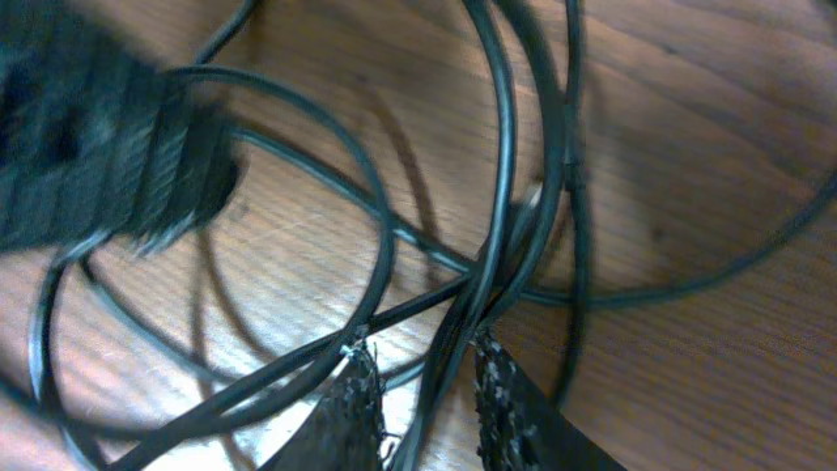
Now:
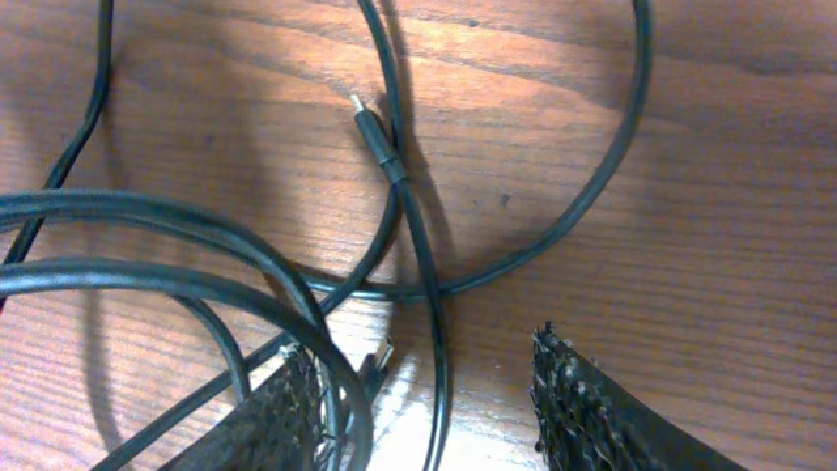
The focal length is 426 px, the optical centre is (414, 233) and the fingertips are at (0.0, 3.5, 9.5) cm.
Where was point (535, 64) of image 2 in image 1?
[725, 109]
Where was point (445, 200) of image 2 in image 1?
[598, 217]
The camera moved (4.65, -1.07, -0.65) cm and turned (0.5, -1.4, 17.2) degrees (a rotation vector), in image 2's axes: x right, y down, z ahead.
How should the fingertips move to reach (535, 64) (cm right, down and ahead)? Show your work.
Match in image 1: (725, 109)
Lens distortion: small
With the camera's turn undone = (725, 109) rotated by (-0.5, 1.4, -17.2) degrees = (689, 22)
Disparity in x = 689 - 535 = 154 px
Pixels from centre = 689 - 414 = 275 px
Depth = (focal length * move right - pixels from centre * move ahead) / disparity = (426 * 4.65 - 275 * (-0.65)) / 154 = (1980.9 - (-178.75)) / 154 = 2159.65 / 154 = 14.0 cm
Right of the camera = (x - centre x) * depth / focal length = (535 - 414) * 14.0 / 426 = 4.0 cm
Down from the camera = (y - centre y) * depth / focal length = (64 - 233) * 14.0 / 426 = -5.6 cm
Offset = (right, down, depth) - fingertips = (4.0, -5.6, 14.0) - (0.0, 3.5, 9.5) = (4.0, -9.1, 4.5) cm
Is that point where the fingertips would close? no
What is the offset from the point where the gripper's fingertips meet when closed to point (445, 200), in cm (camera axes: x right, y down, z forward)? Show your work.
Match in image 1: (598, 217)
Lens distortion: small
With the camera's turn undone = (598, 217) rotated by (-0.5, 1.4, -17.2) degrees = (598, 165)
Disparity in x = 598 - 445 = 153 px
Pixels from centre = 598 - 414 = 184 px
Depth = (focal length * move right - pixels from centre * move ahead) / disparity = (426 * 4.65 - 184 * (-0.65)) / 153 = (1980.9 - (-119.6)) / 153 = 2100.5 / 153 = 13.7 cm
Right of the camera = (x - centre x) * depth / focal length = (445 - 414) * 13.7 / 426 = 1.0 cm
Down from the camera = (y - centre y) * depth / focal length = (200 - 233) * 13.7 / 426 = -1.1 cm
Offset = (right, down, depth) - fingertips = (1.0, -1.1, 13.7) - (0.0, 3.5, 9.5) = (1.0, -4.6, 4.2) cm
Is that point where the fingertips would close? no
